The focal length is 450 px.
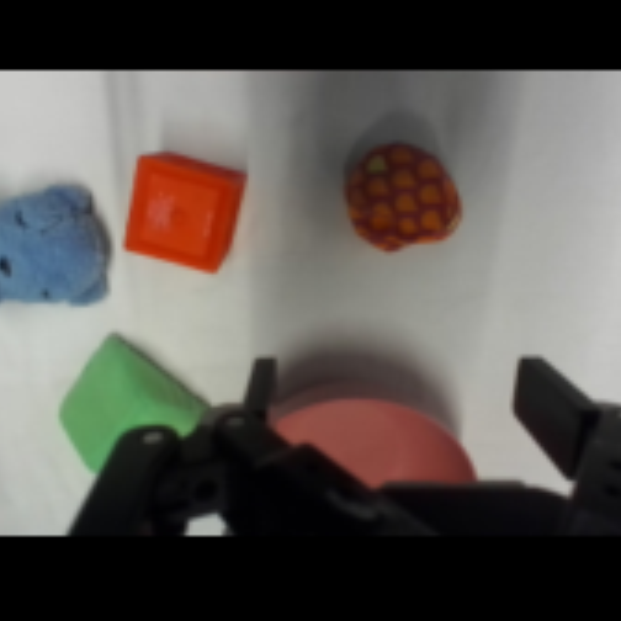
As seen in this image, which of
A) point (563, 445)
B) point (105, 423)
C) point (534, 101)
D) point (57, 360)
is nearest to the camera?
point (563, 445)

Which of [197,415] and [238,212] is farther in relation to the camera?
[197,415]

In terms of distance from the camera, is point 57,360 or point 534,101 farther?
point 57,360

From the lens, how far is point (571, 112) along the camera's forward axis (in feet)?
0.918

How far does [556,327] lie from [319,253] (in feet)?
0.600

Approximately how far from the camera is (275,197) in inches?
11.83

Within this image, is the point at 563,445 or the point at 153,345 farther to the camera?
the point at 153,345

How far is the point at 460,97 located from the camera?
0.279 metres

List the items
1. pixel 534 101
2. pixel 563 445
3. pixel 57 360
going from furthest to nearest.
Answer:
pixel 57 360 > pixel 534 101 > pixel 563 445

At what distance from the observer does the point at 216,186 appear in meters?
0.252

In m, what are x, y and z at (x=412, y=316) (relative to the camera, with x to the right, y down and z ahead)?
(0.074, 0.004, 0.326)

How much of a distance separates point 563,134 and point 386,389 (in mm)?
212

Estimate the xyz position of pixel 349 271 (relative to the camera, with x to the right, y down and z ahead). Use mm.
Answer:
(28, -28, 316)

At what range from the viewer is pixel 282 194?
11.80 inches

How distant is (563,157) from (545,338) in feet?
0.421

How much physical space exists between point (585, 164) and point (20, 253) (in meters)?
0.357

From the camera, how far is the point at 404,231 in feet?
0.843

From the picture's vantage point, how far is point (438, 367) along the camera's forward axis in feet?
1.112

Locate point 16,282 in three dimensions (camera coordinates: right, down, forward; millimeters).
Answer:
(-175, -17, 270)

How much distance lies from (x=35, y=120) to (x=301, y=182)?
0.174 metres

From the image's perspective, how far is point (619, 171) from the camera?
29.1 cm

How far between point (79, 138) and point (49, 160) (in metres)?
0.026

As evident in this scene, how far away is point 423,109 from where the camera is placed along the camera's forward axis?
28.1 cm
